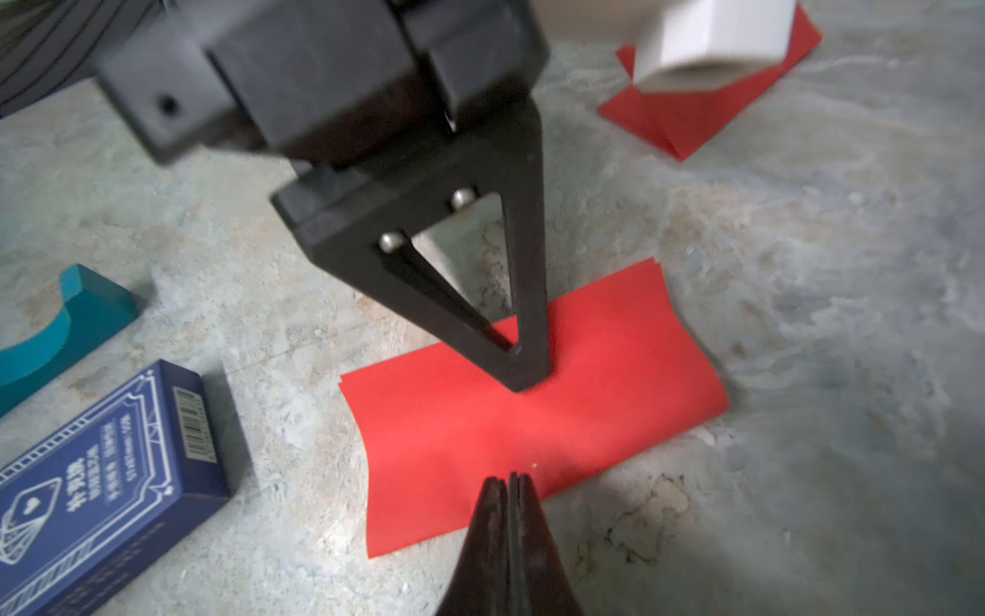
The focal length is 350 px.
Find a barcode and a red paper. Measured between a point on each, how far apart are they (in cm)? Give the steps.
Barcode: at (200, 450), depth: about 12.6 cm
Red paper: at (631, 388), depth: about 11.7 cm
Gap in the image plane: about 15.6 cm
Depth gap = 12.6 - 11.7 = 0.9 cm
Total distance = sqrt(gap in the image plane^2 + depth gap^2) = sqrt(15.6^2 + 0.9^2) = 15.6 cm
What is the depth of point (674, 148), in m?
0.17
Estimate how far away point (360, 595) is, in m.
0.10
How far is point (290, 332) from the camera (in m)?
0.16
